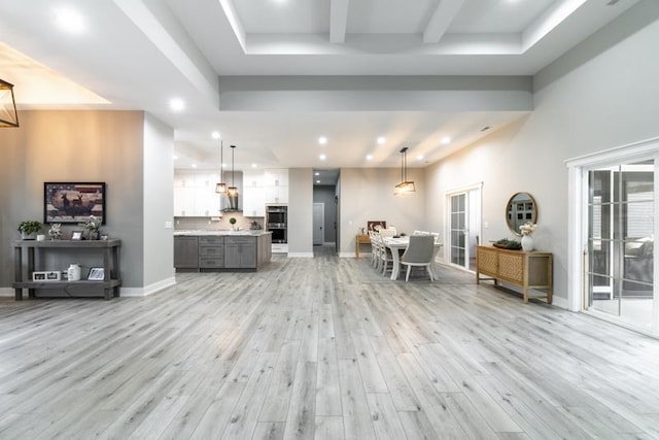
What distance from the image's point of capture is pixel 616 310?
3.36m

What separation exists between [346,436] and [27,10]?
12.7 feet

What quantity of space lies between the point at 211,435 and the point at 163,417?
0.37 meters

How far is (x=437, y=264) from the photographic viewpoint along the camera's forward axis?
26.1ft

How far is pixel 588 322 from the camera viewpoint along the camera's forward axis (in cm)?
330

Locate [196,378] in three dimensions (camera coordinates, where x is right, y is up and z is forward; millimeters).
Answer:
(-973, -1157, 2080)

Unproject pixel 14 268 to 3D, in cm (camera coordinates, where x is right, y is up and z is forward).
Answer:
(-472, -73, 427)

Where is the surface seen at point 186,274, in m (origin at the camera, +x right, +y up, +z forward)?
(-3.12, -1.19, 6.24)

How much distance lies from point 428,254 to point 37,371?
5401mm

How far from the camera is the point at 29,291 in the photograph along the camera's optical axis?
432 centimetres

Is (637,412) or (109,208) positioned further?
(109,208)

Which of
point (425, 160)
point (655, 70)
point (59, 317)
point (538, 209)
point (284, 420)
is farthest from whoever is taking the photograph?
point (425, 160)

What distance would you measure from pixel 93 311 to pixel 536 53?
669 cm

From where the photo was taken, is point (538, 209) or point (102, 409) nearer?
point (102, 409)

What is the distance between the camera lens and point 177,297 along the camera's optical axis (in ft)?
14.2

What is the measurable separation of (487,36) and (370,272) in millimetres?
4661

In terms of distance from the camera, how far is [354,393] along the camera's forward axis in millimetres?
1906

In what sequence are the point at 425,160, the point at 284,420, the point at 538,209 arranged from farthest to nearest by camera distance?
the point at 425,160 > the point at 538,209 > the point at 284,420

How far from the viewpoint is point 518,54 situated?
3.79 m

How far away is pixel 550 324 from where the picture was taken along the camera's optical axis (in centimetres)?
324

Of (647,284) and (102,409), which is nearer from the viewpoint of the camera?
(102,409)

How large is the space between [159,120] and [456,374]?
216 inches

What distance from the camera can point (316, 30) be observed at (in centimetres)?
369
